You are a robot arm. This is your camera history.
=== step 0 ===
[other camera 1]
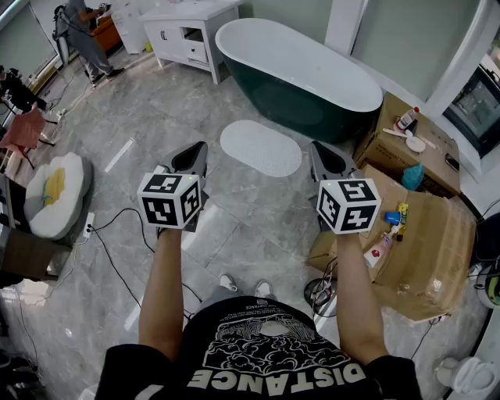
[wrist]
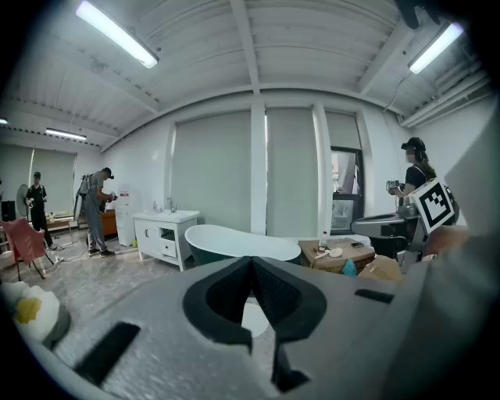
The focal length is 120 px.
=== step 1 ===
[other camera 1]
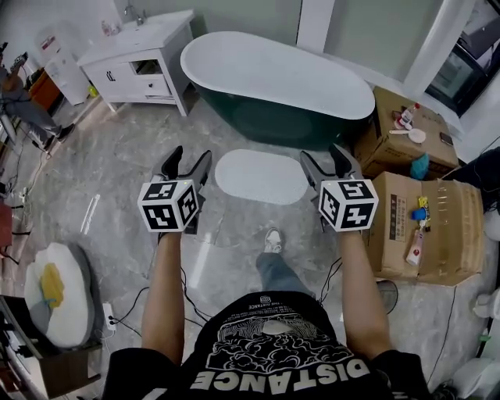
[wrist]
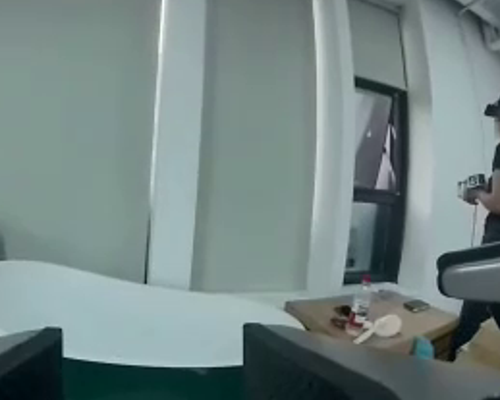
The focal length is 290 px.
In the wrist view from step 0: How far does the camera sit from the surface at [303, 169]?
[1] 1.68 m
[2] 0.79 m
[1] 1.68 m
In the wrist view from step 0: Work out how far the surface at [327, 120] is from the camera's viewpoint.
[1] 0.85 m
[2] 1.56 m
[2] 1.56 m
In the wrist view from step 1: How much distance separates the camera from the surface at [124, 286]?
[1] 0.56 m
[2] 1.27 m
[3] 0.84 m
[2] 1.27 m
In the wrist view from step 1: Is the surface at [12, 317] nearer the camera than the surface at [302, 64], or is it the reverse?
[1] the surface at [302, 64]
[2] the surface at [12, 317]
[2] the surface at [12, 317]
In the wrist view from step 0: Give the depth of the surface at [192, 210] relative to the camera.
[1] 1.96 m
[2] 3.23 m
[1] 1.96 m
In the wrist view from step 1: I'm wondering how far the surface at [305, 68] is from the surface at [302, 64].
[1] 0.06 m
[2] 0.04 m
[2] 0.04 m
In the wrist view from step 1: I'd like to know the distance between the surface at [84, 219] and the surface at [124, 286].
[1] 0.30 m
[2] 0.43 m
[2] 0.43 m
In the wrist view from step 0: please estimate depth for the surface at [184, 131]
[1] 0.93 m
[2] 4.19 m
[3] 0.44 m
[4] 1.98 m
[4] 1.98 m
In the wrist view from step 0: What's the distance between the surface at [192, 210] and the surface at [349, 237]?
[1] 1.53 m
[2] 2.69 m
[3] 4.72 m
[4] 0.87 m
[2] 2.69 m
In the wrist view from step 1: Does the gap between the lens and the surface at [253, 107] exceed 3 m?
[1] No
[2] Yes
[1] No
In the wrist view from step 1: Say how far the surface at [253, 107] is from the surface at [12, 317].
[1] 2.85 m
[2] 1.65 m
[2] 1.65 m
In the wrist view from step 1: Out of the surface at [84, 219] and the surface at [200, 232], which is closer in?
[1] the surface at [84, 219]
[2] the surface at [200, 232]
[1] the surface at [84, 219]
